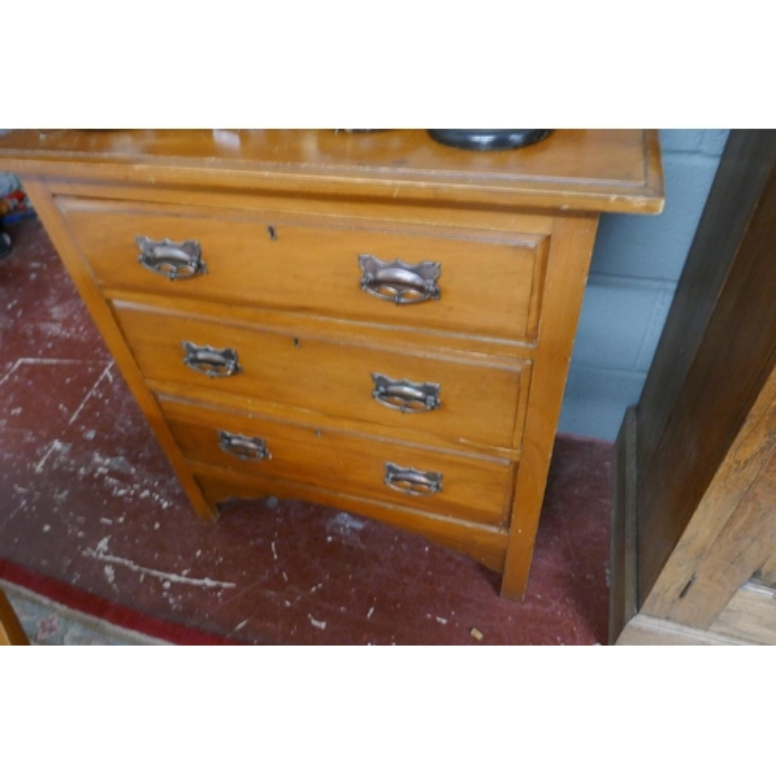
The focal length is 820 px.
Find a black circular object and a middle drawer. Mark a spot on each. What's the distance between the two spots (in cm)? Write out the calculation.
Black circular object: at (488, 137), depth ≈ 118.5 cm
Middle drawer: at (331, 374), depth ≈ 151.5 cm
Gap in the image plane ≈ 42.0 cm
Depth gap = 151.5 - 118.5 = 33.0 cm
Total distance = sqrt(gap in the image plane^2 + depth gap^2) = sqrt(42.0^2 + 33.0^2) = 53.4 cm
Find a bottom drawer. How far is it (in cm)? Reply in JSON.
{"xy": [345, 461], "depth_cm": 171.4}
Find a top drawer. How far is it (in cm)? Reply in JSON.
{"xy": [323, 267], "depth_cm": 133.4}
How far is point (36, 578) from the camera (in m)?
2.039
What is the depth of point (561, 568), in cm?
197.8
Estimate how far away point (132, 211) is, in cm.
138.1
